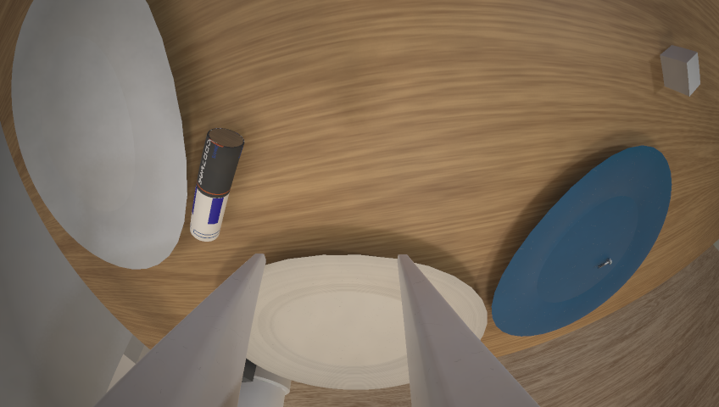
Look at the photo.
**How far to the side of the end effector does the battery lie?**
left by 0.065 meters

**What distance separates the plate at (x=105, y=128) from the camera?**
approx. 0.119 meters

**how far r the fingers from the plate at (x=585, y=242)**
approx. 0.223 meters

